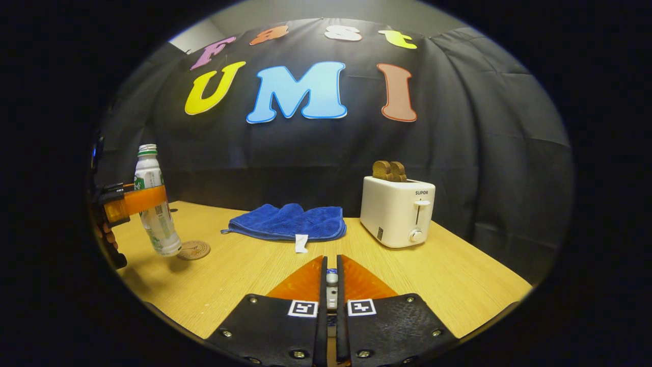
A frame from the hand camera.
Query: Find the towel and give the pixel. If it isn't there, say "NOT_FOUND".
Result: x=288, y=222
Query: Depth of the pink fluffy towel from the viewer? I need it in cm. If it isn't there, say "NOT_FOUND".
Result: NOT_FOUND
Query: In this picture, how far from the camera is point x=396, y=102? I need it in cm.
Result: It's 47.3cm away.
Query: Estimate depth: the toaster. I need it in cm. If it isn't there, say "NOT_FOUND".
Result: Roughly 30.7cm.
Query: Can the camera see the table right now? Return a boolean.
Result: True
